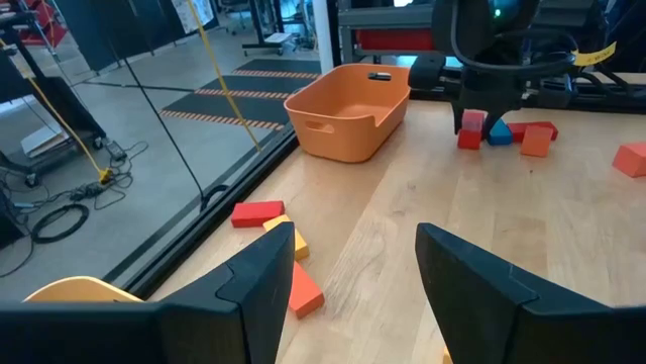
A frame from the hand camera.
Operator: How far left or right should I steer the arm to line up with the orange cube at [629, 162]?
Robot: Right by 13.5 inches
Operator: how far forward along the gripper's axis is the orange cube at [629, 162] relative to the finger tips
Robot: 10.6 inches
Operator: How far in the gripper's pointing direction does the orange block at [535, 147] lie beyond the fingertips?
Robot: 12.7 inches
Operator: how far forward along the gripper's axis is the small light-blue block at [499, 138] relative to the finger tips
Robot: 14.1 inches
